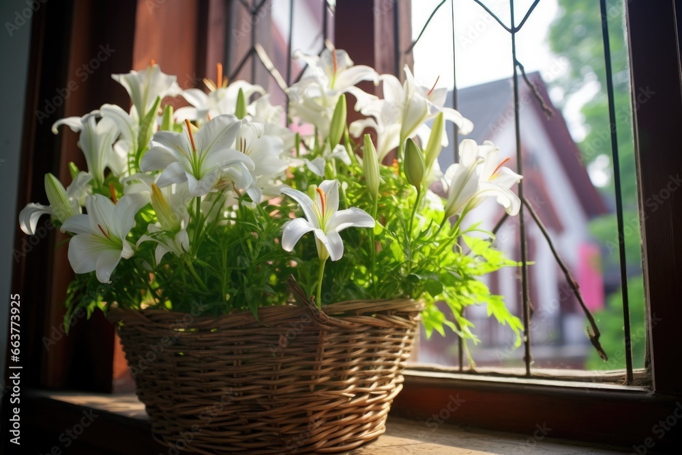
**What's the end-to-end length of the woven basket rim at column 317, row 314? Measure in inches. Just the number.**
13.3

**Determine the distance from the woven basket rim at column 317, row 314 to the white lily flower at column 405, row 113. Measure in inches. Just the number.**
10.7

**Which is the more faraway one, the woven basket rim at column 317, row 314 or the white lily flower at column 405, row 113?**
white lily flower

